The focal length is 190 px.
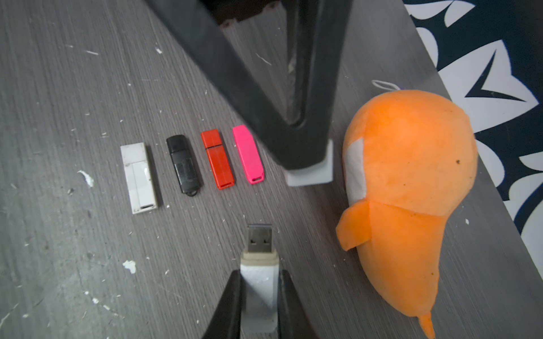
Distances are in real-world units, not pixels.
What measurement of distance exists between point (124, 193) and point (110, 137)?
0.049 meters

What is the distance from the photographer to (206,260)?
0.545ft

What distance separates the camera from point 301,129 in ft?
0.207

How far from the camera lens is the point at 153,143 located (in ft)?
0.581

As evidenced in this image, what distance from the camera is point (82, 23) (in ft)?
0.606

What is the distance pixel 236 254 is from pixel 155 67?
192 mm

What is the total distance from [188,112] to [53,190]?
0.398 ft

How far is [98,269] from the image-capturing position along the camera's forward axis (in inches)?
5.68

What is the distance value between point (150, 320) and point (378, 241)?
0.196 meters

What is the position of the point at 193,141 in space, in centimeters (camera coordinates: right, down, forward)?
(-6.7, -2.7, 18.8)

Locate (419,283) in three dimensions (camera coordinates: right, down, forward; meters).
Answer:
(0.134, 0.089, 0.161)

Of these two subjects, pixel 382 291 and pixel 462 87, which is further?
pixel 462 87

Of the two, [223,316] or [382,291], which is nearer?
[223,316]

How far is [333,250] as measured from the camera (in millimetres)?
203

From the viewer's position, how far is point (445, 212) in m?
0.156

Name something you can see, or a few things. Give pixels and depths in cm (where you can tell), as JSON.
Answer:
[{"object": "white USB drive", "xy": [259, 260], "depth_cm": 9.0}, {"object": "white cap", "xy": [311, 174]}]

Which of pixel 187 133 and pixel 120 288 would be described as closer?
pixel 120 288

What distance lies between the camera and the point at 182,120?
0.190 meters
